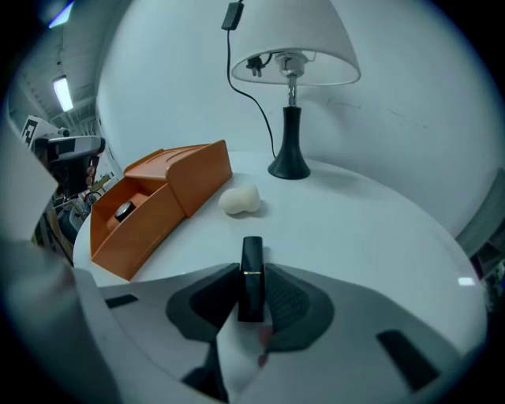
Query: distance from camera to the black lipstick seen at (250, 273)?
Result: 101 mm
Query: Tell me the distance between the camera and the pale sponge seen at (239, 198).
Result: 150 mm
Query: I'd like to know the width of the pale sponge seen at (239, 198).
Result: 31 mm
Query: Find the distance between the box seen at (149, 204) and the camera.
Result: 114 mm
